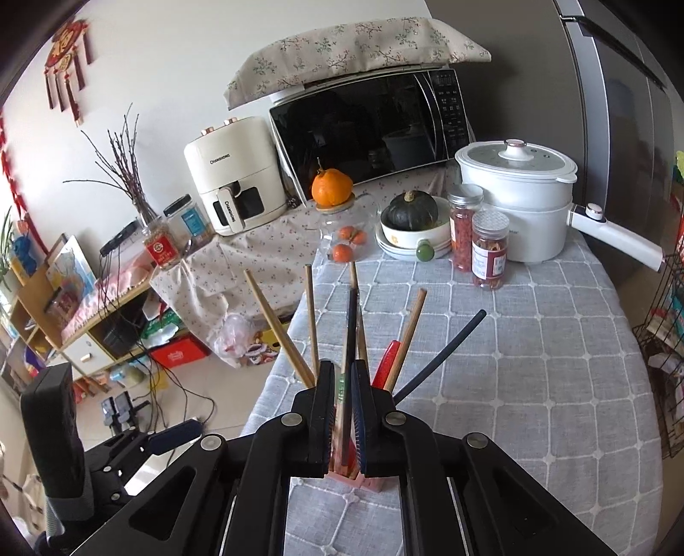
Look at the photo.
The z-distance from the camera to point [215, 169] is 52.5 cm.
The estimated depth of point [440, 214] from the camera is 46.2 cm.
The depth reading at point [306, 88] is 40.8 cm.
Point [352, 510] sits 21.9 cm from the camera.
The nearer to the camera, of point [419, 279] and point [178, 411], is point [419, 279].
